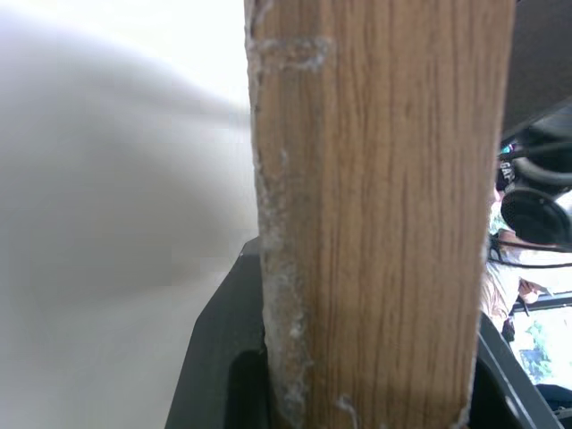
From where this photo was taken, how far away is the surface at (183, 92)? About 203 mm.
Where along the depth axis is the surface at (212, 337), counting from the camera? About 61 mm.
Measure the straight-line distance from the surface at (212, 337) to the surface at (183, 92). About 175 mm.
how far apart the surface at (174, 71) and the surface at (546, 212) About 317 mm.
